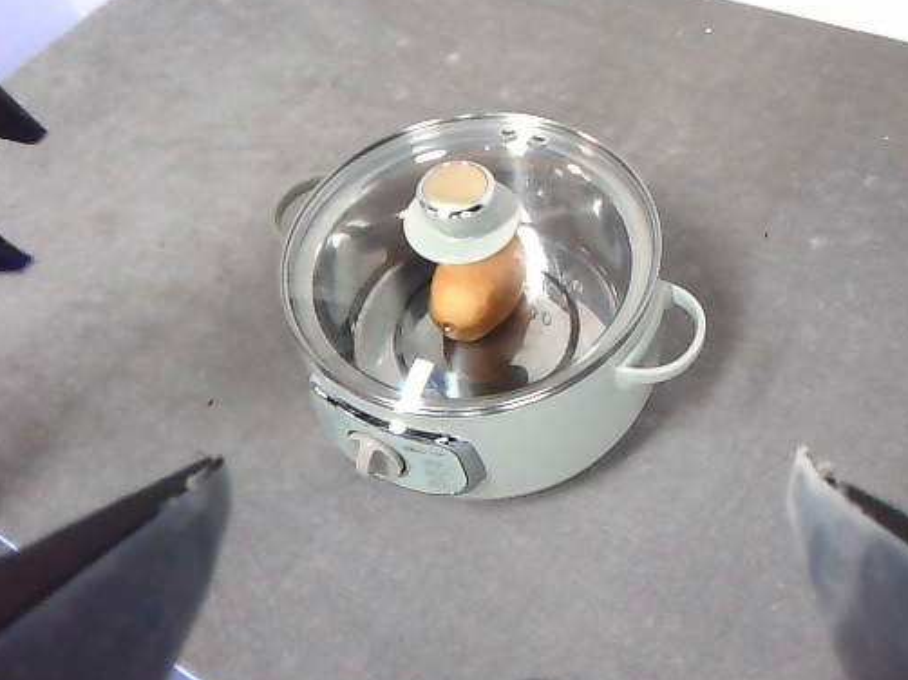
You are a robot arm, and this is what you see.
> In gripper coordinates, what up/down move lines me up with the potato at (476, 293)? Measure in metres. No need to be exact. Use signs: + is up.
-0.10
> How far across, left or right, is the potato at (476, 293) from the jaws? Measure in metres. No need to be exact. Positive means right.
-0.03
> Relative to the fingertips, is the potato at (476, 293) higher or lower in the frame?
higher
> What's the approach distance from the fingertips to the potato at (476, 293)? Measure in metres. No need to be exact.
0.39
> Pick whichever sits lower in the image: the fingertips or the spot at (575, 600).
the spot at (575, 600)
